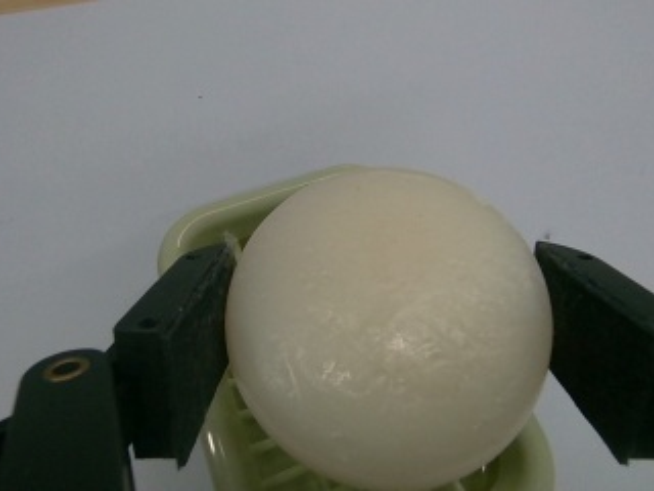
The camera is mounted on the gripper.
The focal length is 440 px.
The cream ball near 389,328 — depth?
72 millimeters.
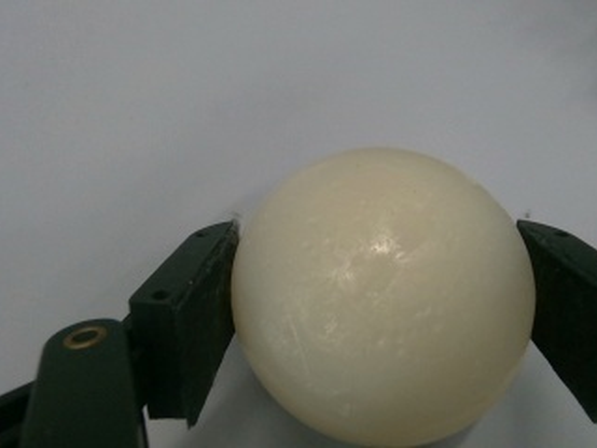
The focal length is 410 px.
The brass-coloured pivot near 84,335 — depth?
67 millimeters.
